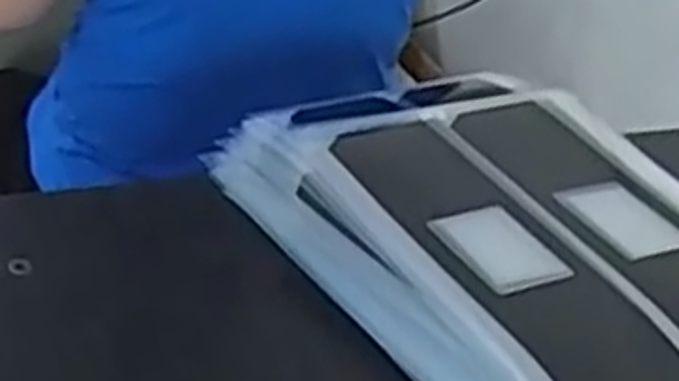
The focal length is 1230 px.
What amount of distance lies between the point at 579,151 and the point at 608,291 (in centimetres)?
13.9

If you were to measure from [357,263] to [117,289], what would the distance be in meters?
0.13

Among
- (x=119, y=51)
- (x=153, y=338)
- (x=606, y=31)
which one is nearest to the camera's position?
(x=153, y=338)

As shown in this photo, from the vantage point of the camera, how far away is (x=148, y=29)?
94.7cm

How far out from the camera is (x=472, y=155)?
2.472 feet

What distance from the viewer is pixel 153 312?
64.0 cm

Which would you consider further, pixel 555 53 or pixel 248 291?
pixel 555 53

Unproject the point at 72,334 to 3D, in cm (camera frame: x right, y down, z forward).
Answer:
(-13.6, 7.4, 61.9)

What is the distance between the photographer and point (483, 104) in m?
0.81

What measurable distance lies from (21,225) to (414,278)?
0.22 m

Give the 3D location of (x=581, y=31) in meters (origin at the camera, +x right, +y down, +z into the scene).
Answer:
(0.328, -0.218, 1.729)

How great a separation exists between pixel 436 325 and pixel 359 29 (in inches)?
16.37

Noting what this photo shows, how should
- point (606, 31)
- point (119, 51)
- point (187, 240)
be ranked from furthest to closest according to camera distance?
1. point (606, 31)
2. point (119, 51)
3. point (187, 240)

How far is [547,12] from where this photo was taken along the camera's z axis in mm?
1727

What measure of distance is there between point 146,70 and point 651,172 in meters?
0.40

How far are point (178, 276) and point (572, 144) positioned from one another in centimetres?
27.1

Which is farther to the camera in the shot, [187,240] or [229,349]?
[187,240]

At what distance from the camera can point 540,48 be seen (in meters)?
1.75

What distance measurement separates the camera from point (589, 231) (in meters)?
0.72

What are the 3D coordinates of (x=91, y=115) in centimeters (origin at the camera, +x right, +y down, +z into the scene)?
(-20.8, -6.3, 101.8)

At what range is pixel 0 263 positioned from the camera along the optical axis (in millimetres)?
653

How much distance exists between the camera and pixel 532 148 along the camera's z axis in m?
0.78
